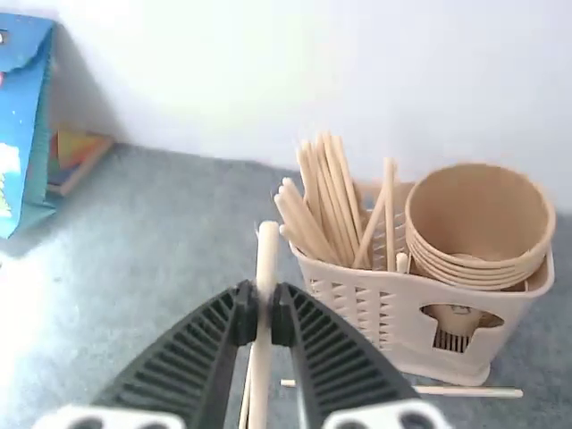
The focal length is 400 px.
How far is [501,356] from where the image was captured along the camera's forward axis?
1.116ft

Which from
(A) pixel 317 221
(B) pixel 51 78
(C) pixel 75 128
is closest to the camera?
(A) pixel 317 221

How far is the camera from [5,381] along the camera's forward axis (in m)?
0.396

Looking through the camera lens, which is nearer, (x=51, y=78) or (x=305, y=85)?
(x=305, y=85)

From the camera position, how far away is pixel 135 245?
477mm

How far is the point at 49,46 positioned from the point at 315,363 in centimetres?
53.4

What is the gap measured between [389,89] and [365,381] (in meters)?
0.354

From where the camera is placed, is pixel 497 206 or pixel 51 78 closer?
pixel 497 206

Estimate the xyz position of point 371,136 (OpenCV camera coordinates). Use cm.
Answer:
(8.4, -8.7, 44.6)

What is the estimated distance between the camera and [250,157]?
541 millimetres

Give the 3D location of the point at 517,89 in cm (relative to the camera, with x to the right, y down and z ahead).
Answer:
(19.2, -10.8, 34.9)

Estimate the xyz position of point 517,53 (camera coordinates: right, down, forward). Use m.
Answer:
(0.179, -0.130, 0.326)

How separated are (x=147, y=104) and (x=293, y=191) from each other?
1.189 ft

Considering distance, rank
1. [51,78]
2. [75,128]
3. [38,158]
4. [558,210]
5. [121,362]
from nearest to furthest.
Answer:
[121,362] < [558,210] < [38,158] < [51,78] < [75,128]

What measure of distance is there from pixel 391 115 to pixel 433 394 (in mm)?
263

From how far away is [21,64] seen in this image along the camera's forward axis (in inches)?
18.35

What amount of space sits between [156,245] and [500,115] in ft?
1.268

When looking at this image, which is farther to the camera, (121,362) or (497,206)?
(121,362)

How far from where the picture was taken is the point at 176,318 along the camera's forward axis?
1.335ft

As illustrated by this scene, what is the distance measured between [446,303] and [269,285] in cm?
15.2

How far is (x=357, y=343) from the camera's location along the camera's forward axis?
96mm

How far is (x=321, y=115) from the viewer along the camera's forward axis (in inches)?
17.55

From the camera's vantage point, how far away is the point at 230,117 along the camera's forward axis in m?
0.495
